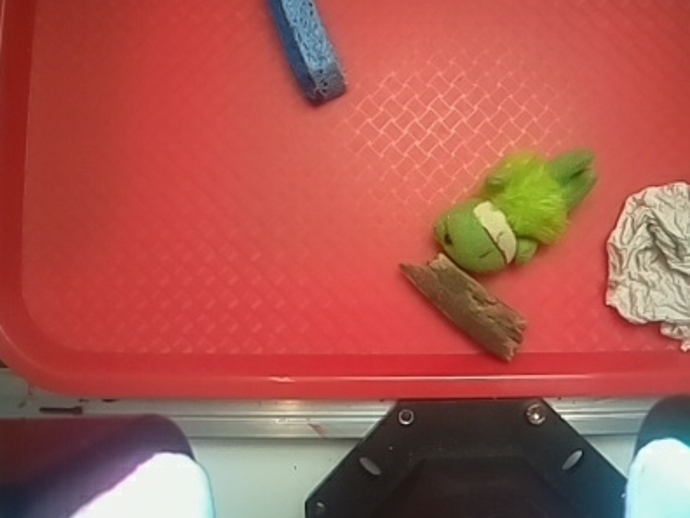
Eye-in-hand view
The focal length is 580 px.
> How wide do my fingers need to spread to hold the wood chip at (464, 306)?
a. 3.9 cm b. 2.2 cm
b
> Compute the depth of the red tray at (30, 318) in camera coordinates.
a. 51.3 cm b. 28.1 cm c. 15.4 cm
b
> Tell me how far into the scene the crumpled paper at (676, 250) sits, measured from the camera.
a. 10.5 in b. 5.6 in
a
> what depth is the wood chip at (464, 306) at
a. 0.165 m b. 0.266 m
b
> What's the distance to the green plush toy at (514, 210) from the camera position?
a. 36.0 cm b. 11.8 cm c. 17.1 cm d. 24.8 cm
d
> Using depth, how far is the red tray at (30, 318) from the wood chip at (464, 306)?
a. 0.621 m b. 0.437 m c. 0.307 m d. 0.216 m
d
